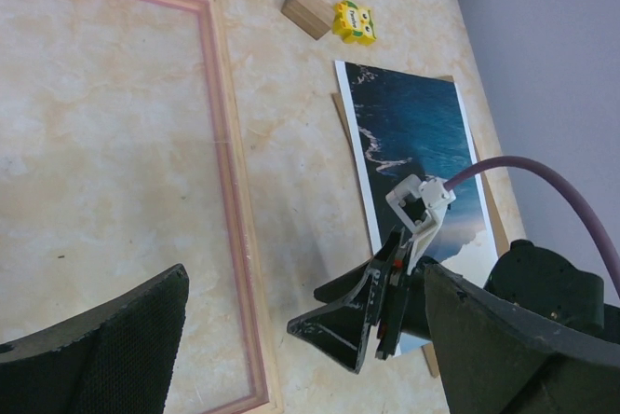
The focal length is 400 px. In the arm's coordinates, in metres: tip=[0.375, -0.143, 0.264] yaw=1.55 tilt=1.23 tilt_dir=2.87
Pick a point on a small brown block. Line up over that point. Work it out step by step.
Small brown block: at (309, 21)
Going straight down, the gripper lands at: (140, 309)
Error right in the image ≈ 0.155 m
Error up in the image ≈ 0.358 m
Image right, in the arm's axes = (cos(yaw), sin(yaw)) = (cos(1.55), sin(1.55)) = (0.021, 1.000)
Image up, in the arm's axes = (-sin(yaw), cos(yaw)) = (-1.000, 0.021)
Move = error right * image right + error up * image up = 0.155 * (0.021, 1.000) + 0.358 * (-1.000, 0.021) = (-0.355, 0.163) m
New position = tip + move = (0.375, -0.143) + (-0.355, 0.163) = (0.020, 0.020) m
Length of the move = sqrt((-0.355)^2 + 0.163^2) = 0.391 m
Lined up before the move (within 0.02 m)? 0.391 >= 0.02, so no
